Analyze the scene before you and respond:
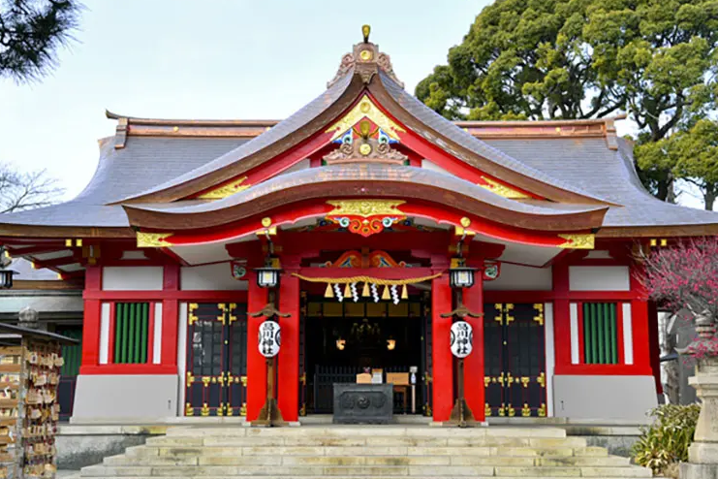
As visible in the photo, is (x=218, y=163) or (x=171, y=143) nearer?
(x=218, y=163)

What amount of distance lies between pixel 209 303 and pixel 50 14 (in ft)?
30.2

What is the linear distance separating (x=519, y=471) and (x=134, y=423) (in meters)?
6.58

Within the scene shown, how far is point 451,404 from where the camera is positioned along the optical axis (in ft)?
45.2

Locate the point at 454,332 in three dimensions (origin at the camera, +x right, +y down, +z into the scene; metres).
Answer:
(1.53, 1.47, 13.75)

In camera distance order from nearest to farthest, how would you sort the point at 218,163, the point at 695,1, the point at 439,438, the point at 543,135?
1. the point at 439,438
2. the point at 218,163
3. the point at 543,135
4. the point at 695,1

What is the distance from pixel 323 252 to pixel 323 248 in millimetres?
179

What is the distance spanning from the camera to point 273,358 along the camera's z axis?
14.0 m

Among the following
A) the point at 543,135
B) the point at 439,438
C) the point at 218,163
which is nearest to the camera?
the point at 439,438

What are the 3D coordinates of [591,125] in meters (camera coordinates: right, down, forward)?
(5.15, -2.52, 18.96)

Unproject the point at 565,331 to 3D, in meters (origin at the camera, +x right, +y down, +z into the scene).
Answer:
(3.72, 1.65, 15.50)

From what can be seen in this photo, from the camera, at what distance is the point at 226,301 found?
15.7 metres

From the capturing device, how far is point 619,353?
15.4 metres

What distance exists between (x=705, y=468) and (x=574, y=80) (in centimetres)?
1975

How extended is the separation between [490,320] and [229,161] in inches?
218

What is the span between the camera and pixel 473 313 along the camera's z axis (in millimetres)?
13848

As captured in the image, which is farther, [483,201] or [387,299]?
[387,299]

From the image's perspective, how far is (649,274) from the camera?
1379 centimetres

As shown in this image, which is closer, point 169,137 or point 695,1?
point 169,137

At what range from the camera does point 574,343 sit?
15503mm

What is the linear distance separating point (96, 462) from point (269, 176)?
5.36 m

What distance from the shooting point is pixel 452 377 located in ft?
45.7

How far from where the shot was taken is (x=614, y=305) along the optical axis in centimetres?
1551
